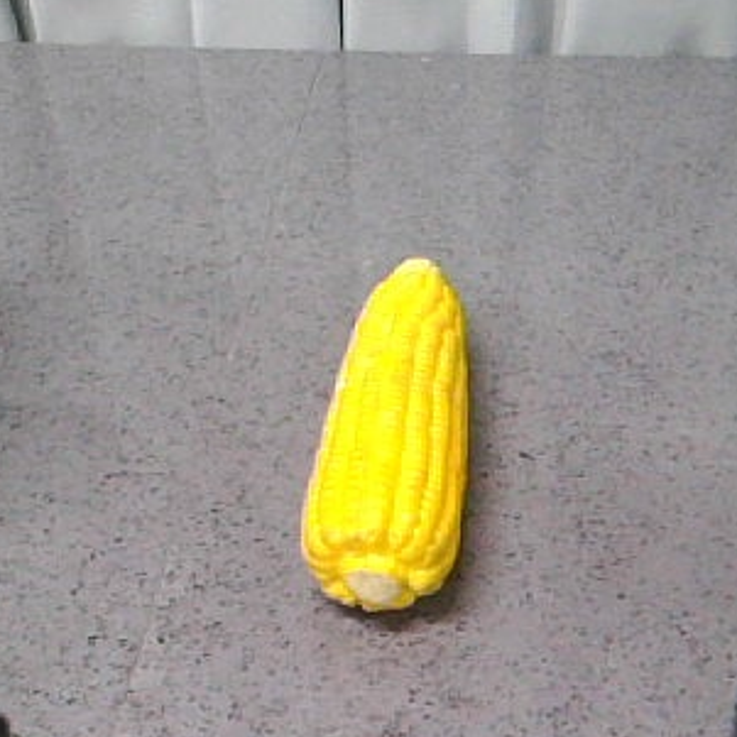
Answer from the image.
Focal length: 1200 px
To grasp the yellow corn, what opening width is needed? -> 49 millimeters
Range to the yellow corn? -> 375 millimeters
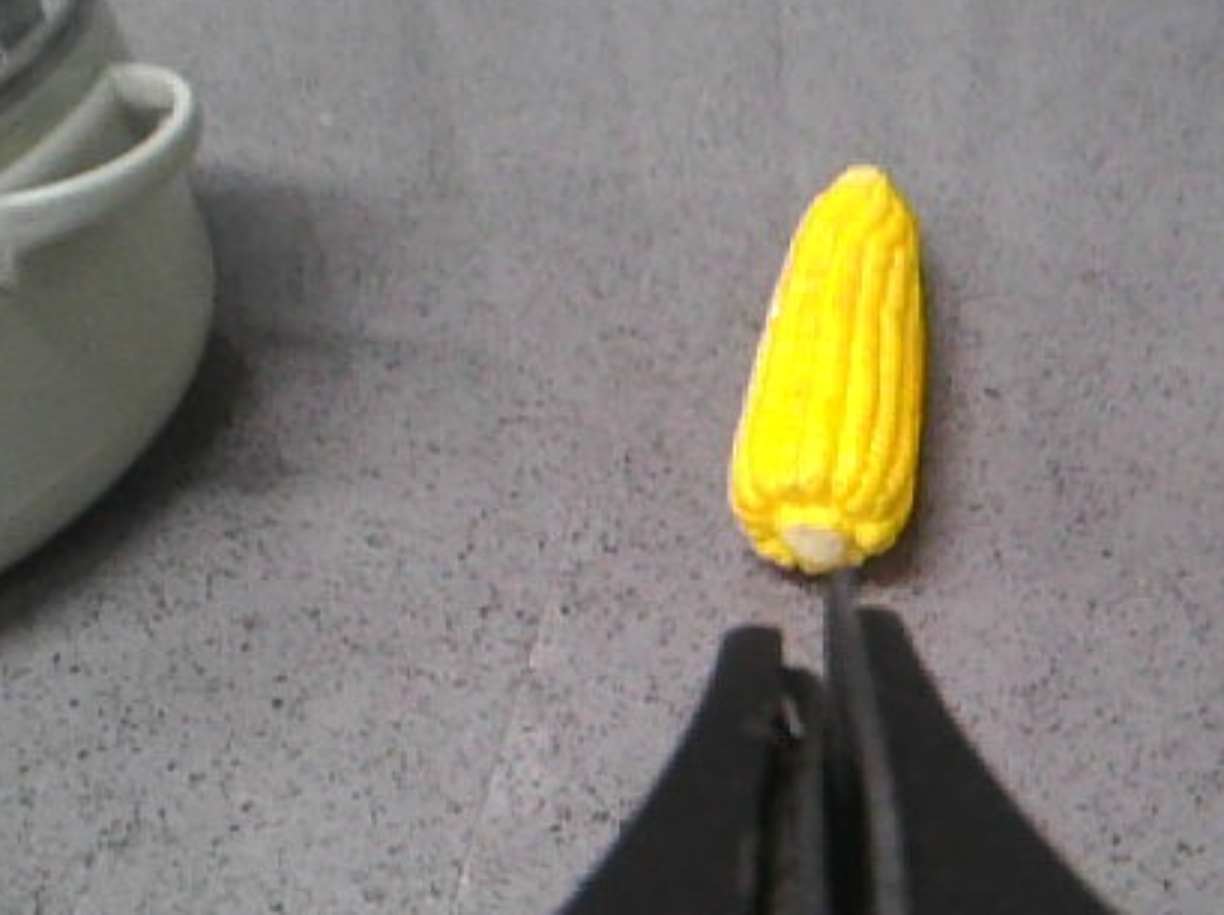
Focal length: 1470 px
Range to the yellow corn? -> 403 millimeters
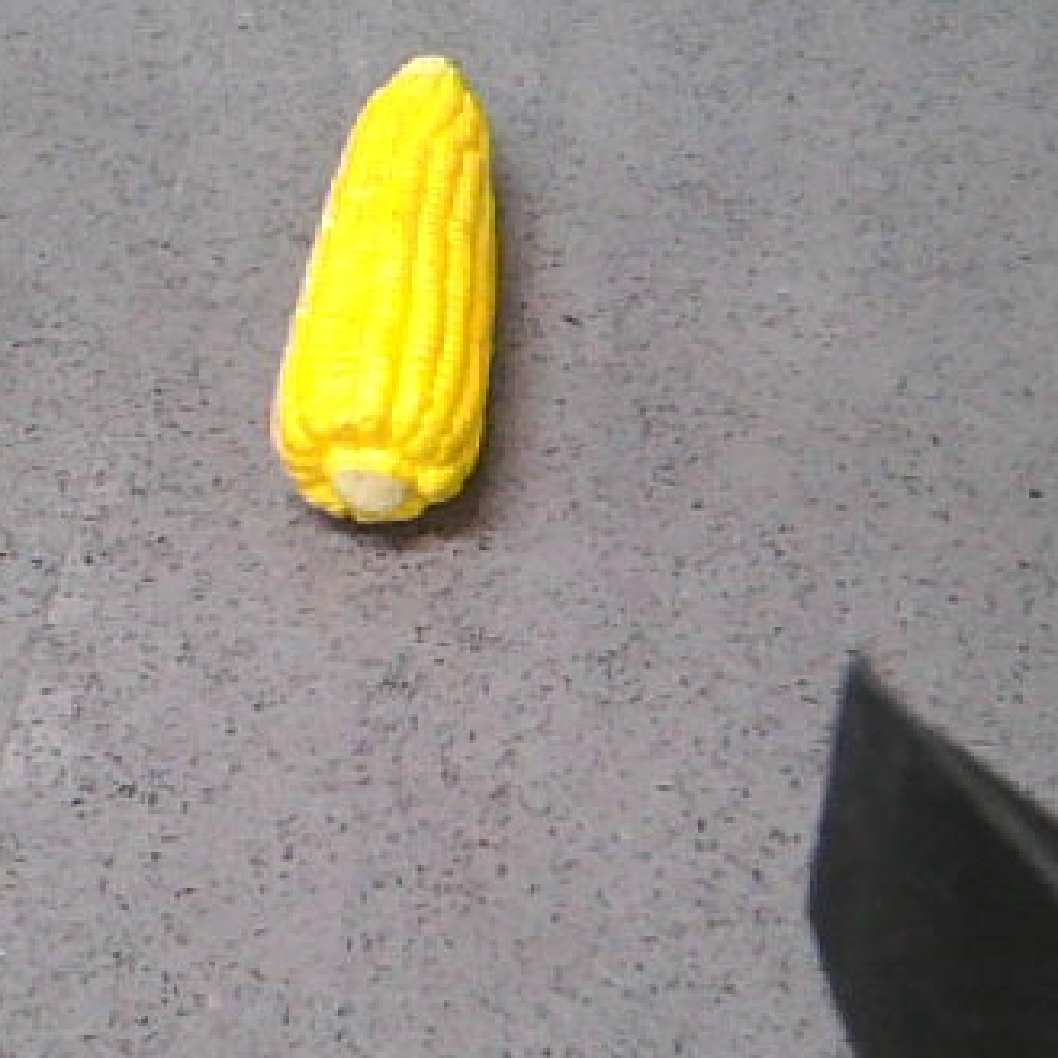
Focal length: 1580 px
Range to the yellow corn? -> 371 millimeters
